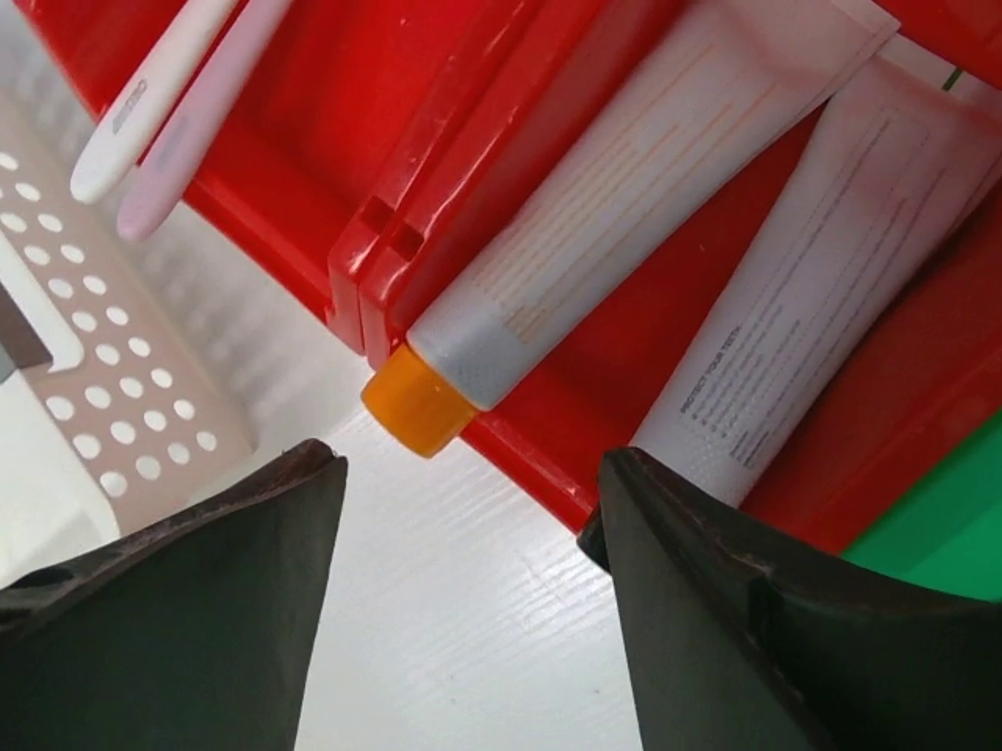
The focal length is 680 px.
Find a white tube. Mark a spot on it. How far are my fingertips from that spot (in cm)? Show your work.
Where the fingertips would meet: at (470, 455), depth ≈ 14.9 cm
White tube: at (922, 133), depth ≈ 17.6 cm
Ahead = object depth - fingertip depth = 17.6 - 14.9 = 2.7 cm
Right of the fingertips ≈ 11.9 cm
Down from the fingertips ≈ -8.1 cm
Total distance = √(ahead² + right² + down²) = √(2.7² + 11.9² + (-8.1)²) = 14.6 cm
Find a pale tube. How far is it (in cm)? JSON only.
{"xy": [756, 58], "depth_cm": 18.0}
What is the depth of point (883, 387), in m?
0.151
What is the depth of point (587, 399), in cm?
22.2
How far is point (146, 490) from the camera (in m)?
0.219
